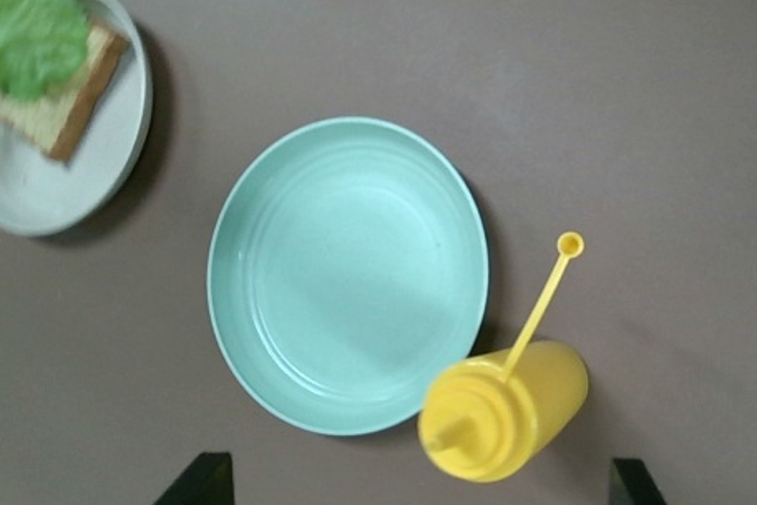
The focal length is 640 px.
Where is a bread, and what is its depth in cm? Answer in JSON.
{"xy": [53, 122], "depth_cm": 49.5}
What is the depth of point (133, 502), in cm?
46.6
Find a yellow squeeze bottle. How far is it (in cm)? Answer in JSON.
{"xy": [495, 407], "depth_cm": 23.6}
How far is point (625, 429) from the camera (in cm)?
36.2
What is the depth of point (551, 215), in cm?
38.9
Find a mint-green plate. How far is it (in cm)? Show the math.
Pixel: (349, 266)
Edge pixels: (347, 118), (347, 434)
Size in the image = 434 − 118 = 316 px
Physical size ≈ 19.7 cm
Depth = focal length × physical size ÷ size in the image = 640 × 19.7 ÷ 316 = 39.9 cm
